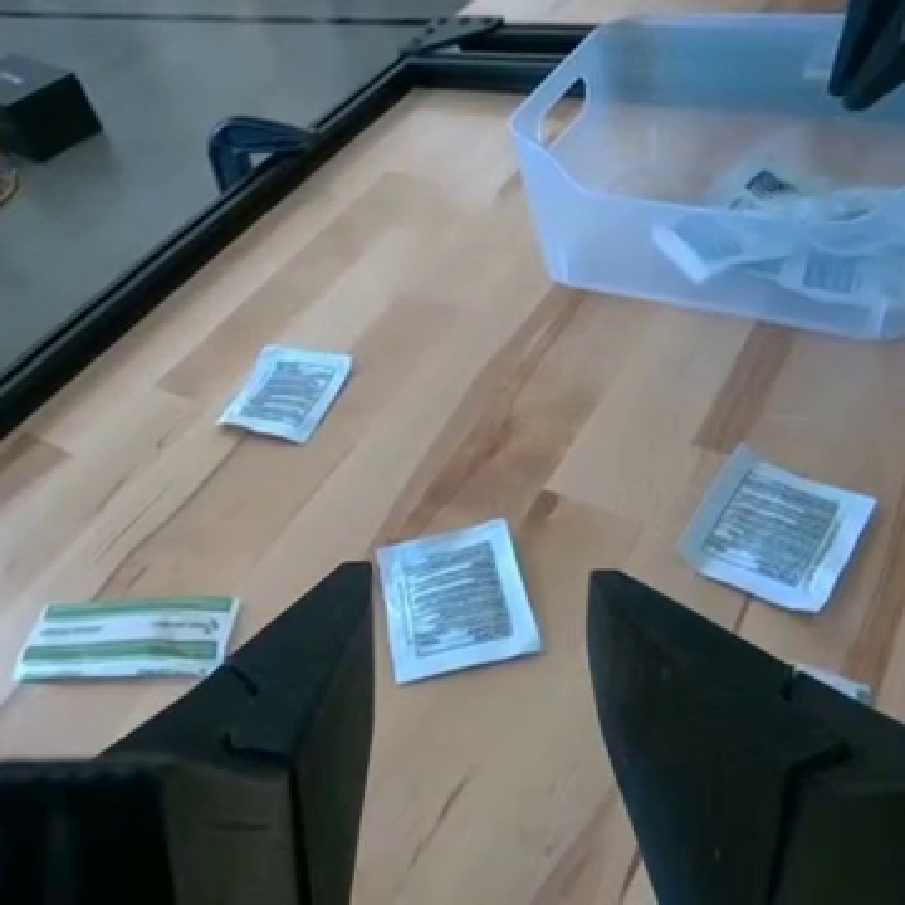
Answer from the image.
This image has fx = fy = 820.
Choose right or left: where is the square white packet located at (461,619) relative to the narrow green-and-white paper strip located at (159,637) in the photo?
1: left
2: right
2

Is the square white packet too wide to fit between gripper fingers opened all the way to 110 mm?
1: No
2: Yes
1

